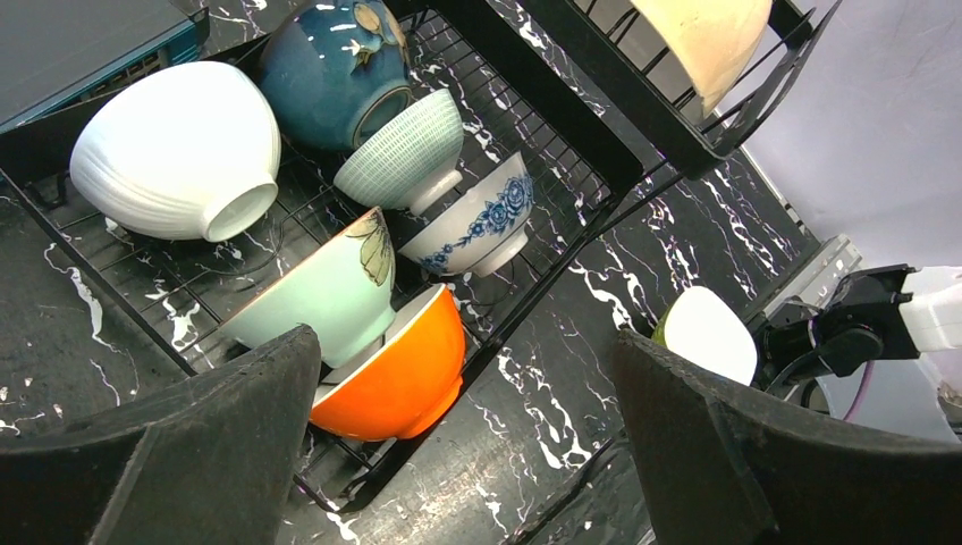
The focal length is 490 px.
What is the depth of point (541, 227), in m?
0.49
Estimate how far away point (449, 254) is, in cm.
33.6
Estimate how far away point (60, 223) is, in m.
0.32
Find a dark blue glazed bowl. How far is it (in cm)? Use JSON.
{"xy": [335, 84], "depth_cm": 32.1}
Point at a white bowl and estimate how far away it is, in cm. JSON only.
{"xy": [175, 159], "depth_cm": 25.8}
